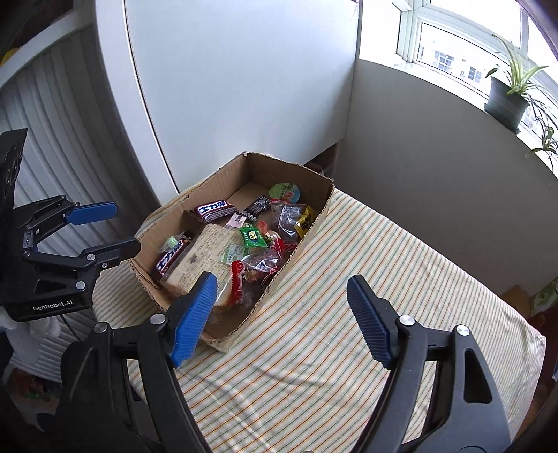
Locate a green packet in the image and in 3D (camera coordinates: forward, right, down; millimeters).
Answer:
[253,237], at (245, -30, 20)

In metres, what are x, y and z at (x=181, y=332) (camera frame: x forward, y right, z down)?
(0.068, -0.038, 0.043)

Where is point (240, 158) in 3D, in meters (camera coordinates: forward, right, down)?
(0.338, -0.064, -0.101)

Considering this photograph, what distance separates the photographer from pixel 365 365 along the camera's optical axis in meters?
0.19

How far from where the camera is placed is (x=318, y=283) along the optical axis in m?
0.26

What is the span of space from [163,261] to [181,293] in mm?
63

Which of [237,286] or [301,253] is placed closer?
[237,286]

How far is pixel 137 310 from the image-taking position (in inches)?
8.86

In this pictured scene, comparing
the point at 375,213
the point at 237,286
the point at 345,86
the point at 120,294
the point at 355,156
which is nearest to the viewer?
the point at 237,286

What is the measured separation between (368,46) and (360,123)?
0.29 meters

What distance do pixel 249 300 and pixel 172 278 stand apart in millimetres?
93

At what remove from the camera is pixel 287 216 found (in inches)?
11.15

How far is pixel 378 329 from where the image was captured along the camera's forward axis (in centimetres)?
7.1

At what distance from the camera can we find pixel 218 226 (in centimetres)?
27.5

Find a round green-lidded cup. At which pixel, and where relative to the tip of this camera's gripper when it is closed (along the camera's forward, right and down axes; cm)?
(286, 192), offset (19.8, 0.9, -7.9)

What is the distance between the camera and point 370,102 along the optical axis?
0.57 m

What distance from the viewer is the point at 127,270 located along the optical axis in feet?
0.87

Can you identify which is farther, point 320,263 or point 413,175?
point 413,175

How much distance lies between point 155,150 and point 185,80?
0.11m
